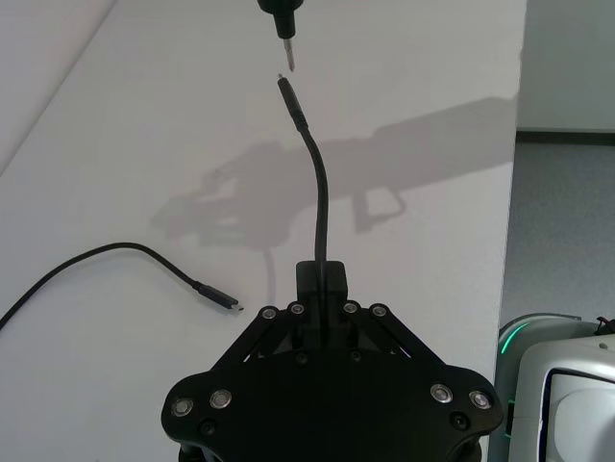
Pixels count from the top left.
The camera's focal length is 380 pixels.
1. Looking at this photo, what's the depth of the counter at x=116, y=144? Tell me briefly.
Roughly 0.37m.
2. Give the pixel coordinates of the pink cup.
The camera can't see the pink cup from here.
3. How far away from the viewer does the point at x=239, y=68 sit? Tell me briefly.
Its depth is about 0.42m.
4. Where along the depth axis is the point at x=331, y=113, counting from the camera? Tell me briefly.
Roughly 0.37m from the viewpoint.
